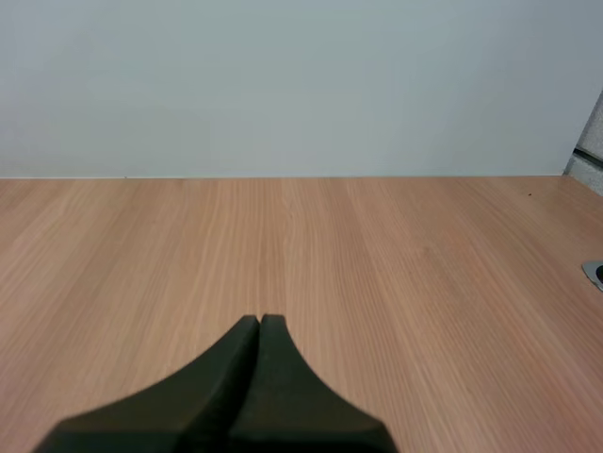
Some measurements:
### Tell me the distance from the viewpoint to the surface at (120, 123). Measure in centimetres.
43.2 centimetres

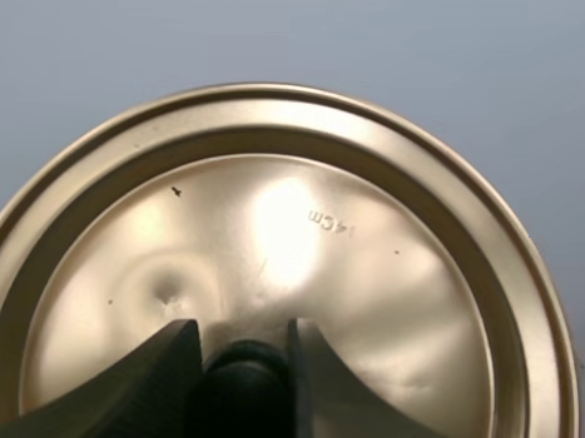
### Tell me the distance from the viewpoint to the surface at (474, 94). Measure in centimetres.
41.0 centimetres

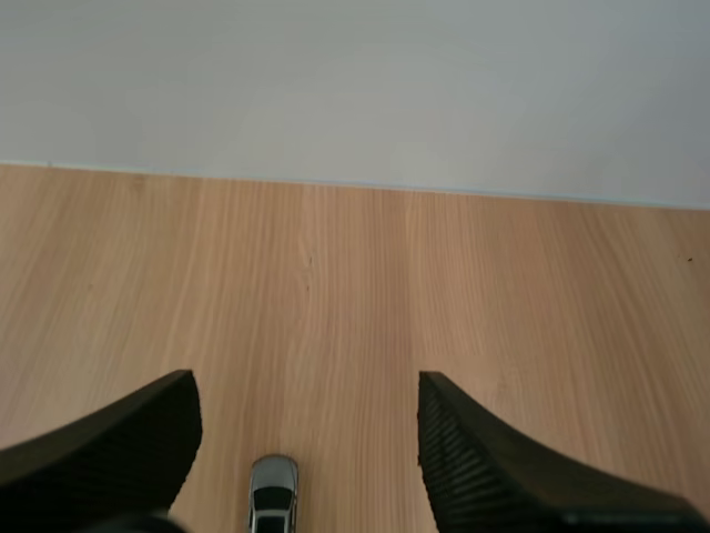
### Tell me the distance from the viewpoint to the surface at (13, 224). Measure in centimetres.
31.2 centimetres

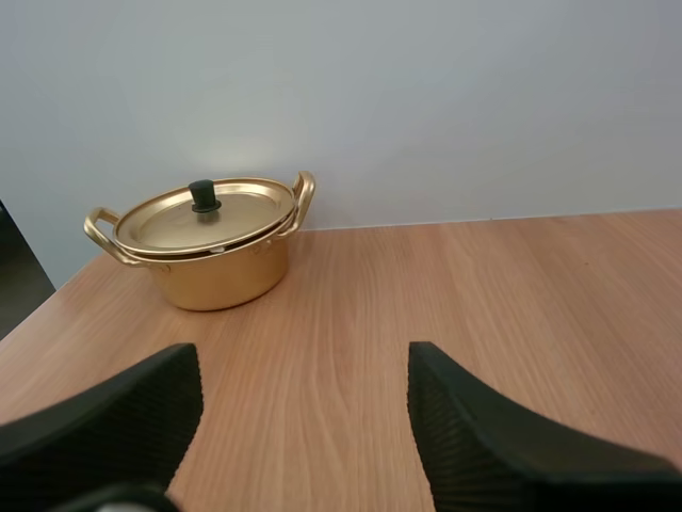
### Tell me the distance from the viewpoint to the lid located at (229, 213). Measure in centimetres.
38.8 centimetres

